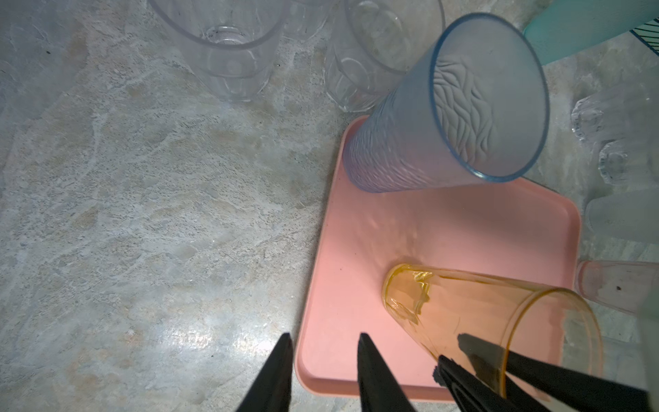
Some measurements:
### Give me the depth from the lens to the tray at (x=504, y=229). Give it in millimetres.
308

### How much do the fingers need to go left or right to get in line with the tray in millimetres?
right by 240

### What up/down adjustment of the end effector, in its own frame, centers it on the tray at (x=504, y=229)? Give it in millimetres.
down by 73

